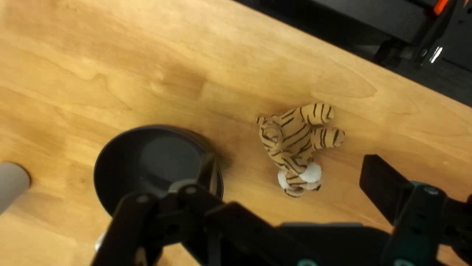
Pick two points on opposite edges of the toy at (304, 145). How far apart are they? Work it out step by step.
Actual size ≈ 9.8 cm
Edge pixels: (272, 160), (342, 130)
Size in pixels = √((342 − 272)² + (160 − 130)²) = 76 px
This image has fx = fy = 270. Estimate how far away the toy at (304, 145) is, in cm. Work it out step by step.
Distance from the camera = focal length × actual size / size in pixels = 270 × 9.8 / 76 = 34.8 cm
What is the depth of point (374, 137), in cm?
39.9
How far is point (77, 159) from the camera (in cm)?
41.9
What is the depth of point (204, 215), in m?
0.095
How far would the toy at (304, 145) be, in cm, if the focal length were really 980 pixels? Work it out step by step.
Distance from the camera = focal length × actual size / size in pixels = 980 × 9.8 / 76 = 126.4 cm
